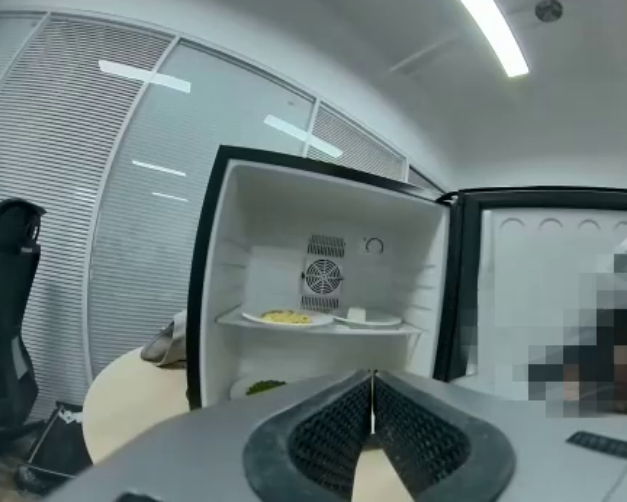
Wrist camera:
Which is the more faraway one, the fridge at (324, 266) or the point at (436, 309)? Tell me briefly. Answer: Farther: the fridge at (324, 266)
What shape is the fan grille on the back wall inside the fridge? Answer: The fan grille is round.
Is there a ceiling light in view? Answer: Yes, a long bright light is visible on the ceiling.
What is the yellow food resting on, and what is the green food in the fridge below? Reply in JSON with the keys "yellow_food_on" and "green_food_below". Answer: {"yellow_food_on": "plate", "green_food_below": "shelf"}
